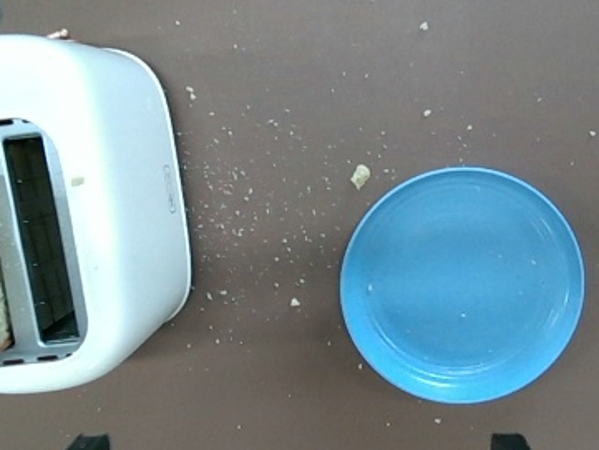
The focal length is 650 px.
front-most of the spot at pixel (495, 444), the spot at pixel (90, 271) = the spot at pixel (495, 444)
the spot at pixel (82, 425) / the spot at pixel (196, 210) distance = 22.7 centimeters
depth to the spot at pixel (196, 210) = 55.3 centimeters
the spot at pixel (480, 90) depth value = 51.4 centimeters
farther from lens, the spot at pixel (82, 425) or the spot at pixel (550, 29) = the spot at pixel (82, 425)
